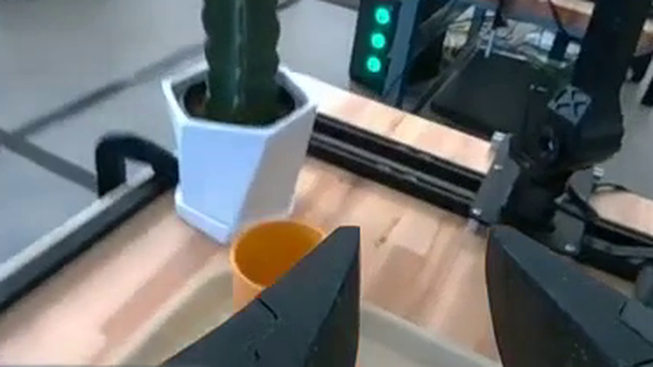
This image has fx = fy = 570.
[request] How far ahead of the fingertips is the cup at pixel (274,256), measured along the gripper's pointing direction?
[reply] About 30.5 centimeters.
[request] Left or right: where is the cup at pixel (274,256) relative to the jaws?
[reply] Left.
